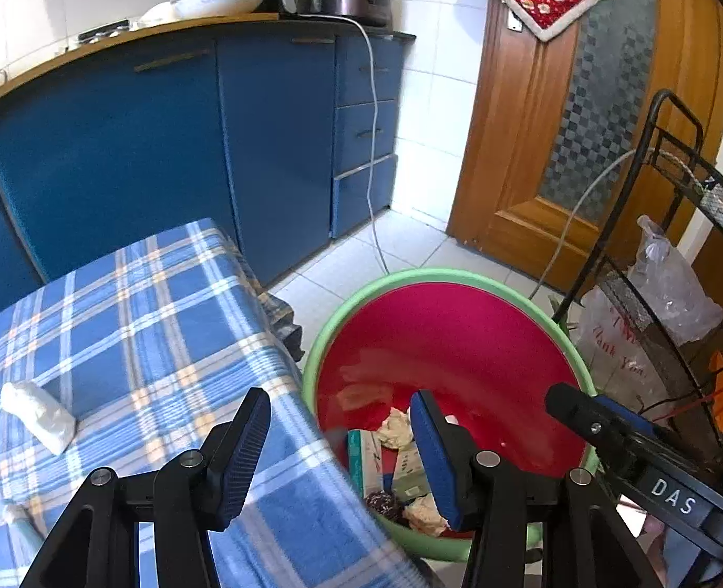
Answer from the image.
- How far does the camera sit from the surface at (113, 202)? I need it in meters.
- 0.447 m
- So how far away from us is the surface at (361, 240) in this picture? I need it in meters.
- 1.234 m
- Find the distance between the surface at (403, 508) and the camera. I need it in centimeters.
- 29.9 cm
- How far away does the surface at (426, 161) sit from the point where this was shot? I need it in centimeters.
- 118.8 cm
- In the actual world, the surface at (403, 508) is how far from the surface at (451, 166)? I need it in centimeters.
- 115.4 cm
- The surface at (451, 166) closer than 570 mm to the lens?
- No
